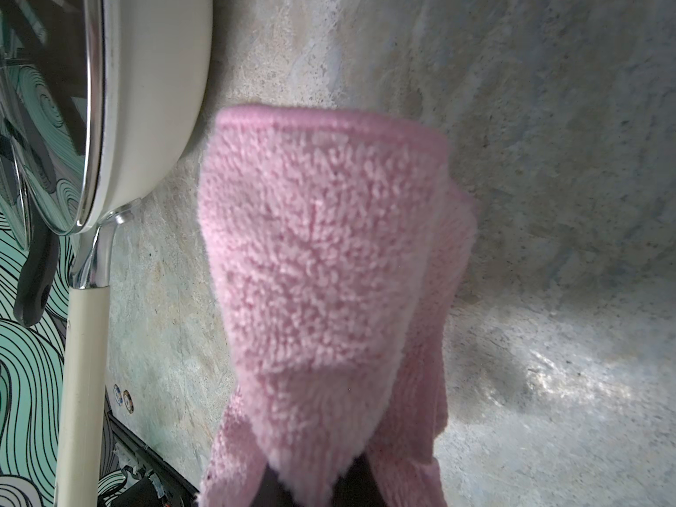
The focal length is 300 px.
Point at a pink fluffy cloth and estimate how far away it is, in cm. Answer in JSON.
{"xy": [338, 216], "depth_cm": 5.5}
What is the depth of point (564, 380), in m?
0.12
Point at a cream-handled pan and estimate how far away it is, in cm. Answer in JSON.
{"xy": [90, 55], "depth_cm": 12.3}
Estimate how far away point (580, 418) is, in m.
0.11
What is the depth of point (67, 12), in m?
0.13
